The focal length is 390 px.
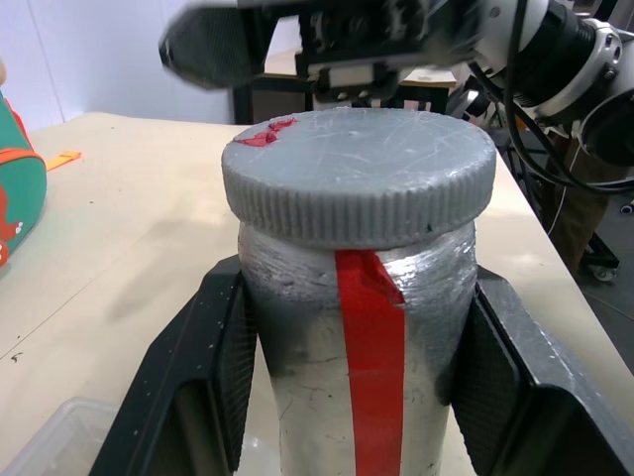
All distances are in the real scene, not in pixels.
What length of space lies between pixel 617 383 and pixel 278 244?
0.296 metres

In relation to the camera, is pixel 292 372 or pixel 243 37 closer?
pixel 292 372

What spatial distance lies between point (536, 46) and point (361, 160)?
0.750 ft

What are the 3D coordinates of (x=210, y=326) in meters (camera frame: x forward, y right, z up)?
(0.066, -0.018, -0.015)

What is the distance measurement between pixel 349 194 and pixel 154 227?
0.396 m

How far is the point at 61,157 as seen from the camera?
1.865ft

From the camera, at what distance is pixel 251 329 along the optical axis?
0.264 ft

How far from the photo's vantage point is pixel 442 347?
0.228 ft

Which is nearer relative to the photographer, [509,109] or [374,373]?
[374,373]

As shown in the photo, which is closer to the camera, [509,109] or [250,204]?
[250,204]

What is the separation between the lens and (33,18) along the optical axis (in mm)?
660

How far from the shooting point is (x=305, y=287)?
0.210 feet

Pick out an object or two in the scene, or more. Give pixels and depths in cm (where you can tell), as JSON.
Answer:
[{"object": "clear box", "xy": [51, 437]}, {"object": "grey lid", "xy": [356, 175], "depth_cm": 6.1}]

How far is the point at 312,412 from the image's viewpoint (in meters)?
0.075

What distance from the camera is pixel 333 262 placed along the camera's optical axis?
61mm

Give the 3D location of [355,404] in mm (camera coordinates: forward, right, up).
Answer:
(71, 7, -30)

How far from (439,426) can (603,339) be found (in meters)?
0.283

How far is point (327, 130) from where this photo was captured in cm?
8.1
